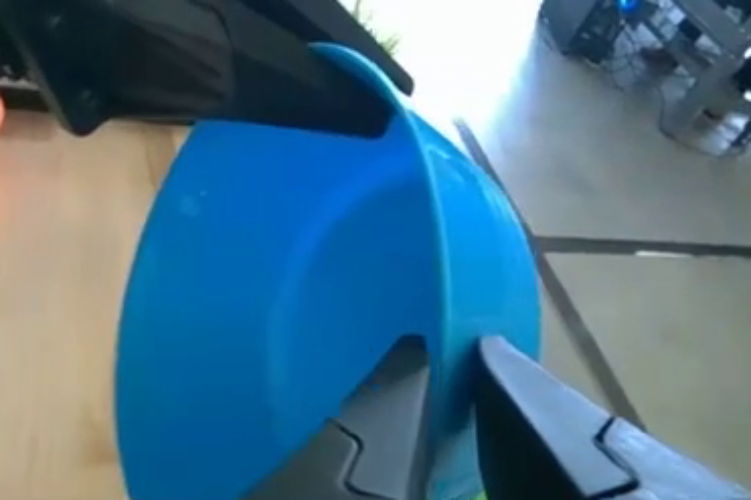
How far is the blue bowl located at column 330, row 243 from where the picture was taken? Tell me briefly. 18.1 cm, roughly.
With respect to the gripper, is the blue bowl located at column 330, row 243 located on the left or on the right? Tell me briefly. For the blue bowl located at column 330, row 243, it's left.
